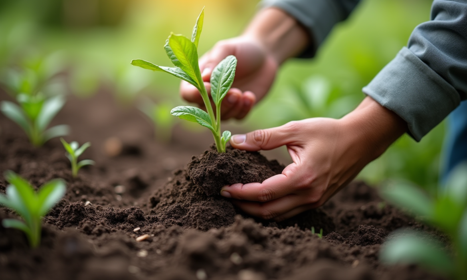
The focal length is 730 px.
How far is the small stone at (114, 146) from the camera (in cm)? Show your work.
Endpoints: (113, 136), (113, 156)
Real span ≈ 2.5 cm
Apparent span = 156 - 136 = 20 px
Depth = focal length × real span / apparent span = 730 × 2.5 / 20 = 91.2 cm
